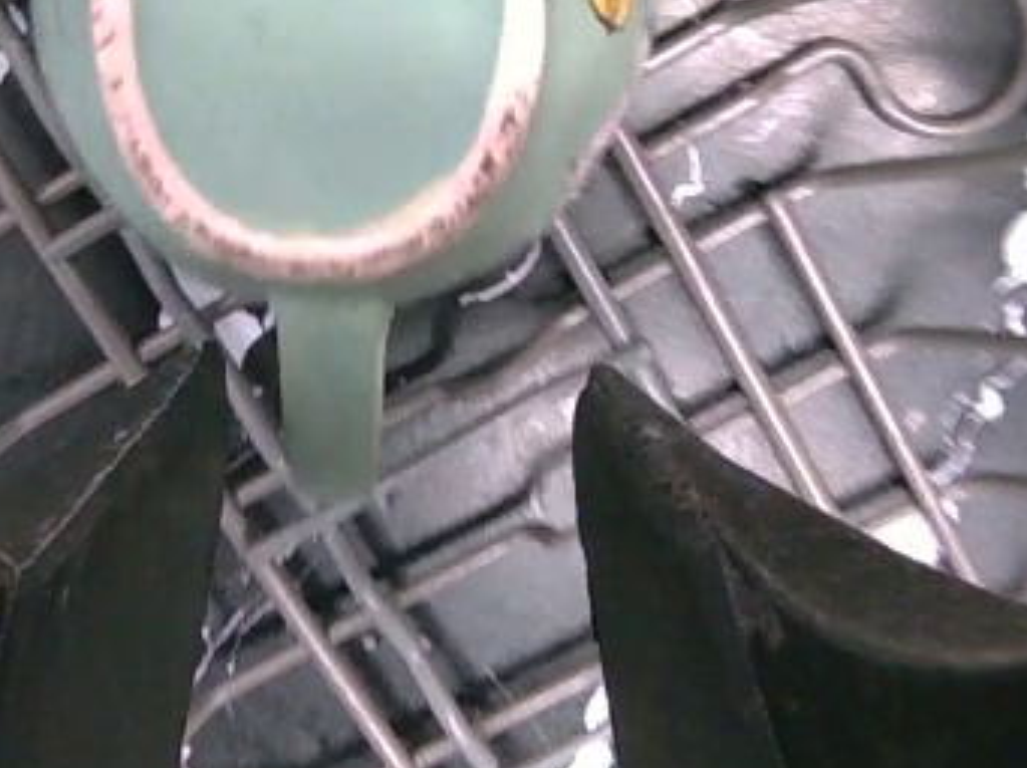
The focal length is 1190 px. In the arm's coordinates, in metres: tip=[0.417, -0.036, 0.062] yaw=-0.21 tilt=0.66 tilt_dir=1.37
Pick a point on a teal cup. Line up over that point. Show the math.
Teal cup: pixel (326, 4)
Going straight down, the gripper lands at: (394, 387)
Offset right in the picture ≈ -0.005 m
Offset up in the picture ≈ 0.048 m
Picture right, in the arm's axes = (cos(yaw), sin(yaw)) = (cos(-0.21), sin(-0.21)) = (0.978, -0.208)
Picture up, in the arm's axes = (-sin(yaw), cos(yaw)) = (0.208, 0.978)
Move = offset right * picture right + offset up * picture up = -0.005 * (0.978, -0.208) + 0.048 * (0.208, 0.978) = (0.005, 0.048) m
Target = tip + move = (0.417, -0.036) + (0.005, 0.048) = (0.422, 0.012) m
Distance to move = sqrt(0.005^2 + 0.048^2) = 0.048 m
Lined up already (within 0.02 m)? 0.048 >= 0.02, so no
